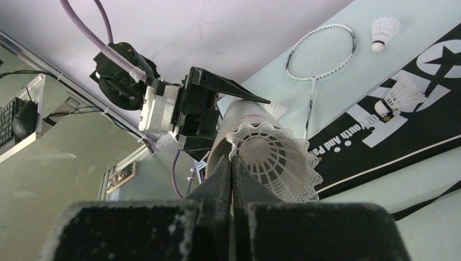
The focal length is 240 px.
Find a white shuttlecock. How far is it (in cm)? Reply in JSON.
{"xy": [386, 25], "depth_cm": 54.6}
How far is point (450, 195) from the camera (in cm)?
34.2
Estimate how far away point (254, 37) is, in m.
0.78
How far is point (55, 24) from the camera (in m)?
0.61
